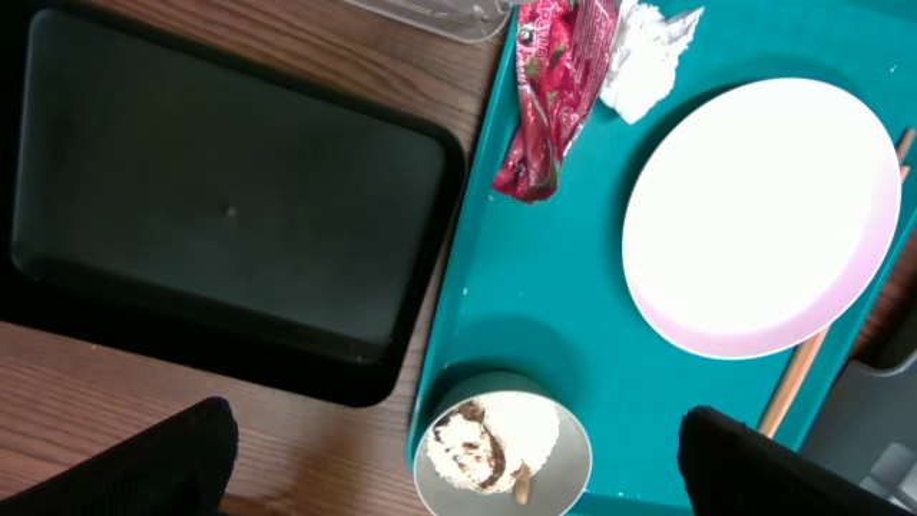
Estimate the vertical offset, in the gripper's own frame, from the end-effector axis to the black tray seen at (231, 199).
In the gripper frame, the vertical correction needed to align with the black tray seen at (231, 199) is 2.4 centimetres down.
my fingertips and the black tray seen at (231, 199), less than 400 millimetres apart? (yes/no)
Yes.
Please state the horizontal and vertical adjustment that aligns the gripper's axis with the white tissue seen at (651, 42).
Shift 10.2 centimetres to the right and 6.8 centimetres up.
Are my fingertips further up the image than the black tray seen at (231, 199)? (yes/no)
No.
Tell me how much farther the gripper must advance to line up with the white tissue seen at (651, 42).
Approx. 20.2 centimetres.
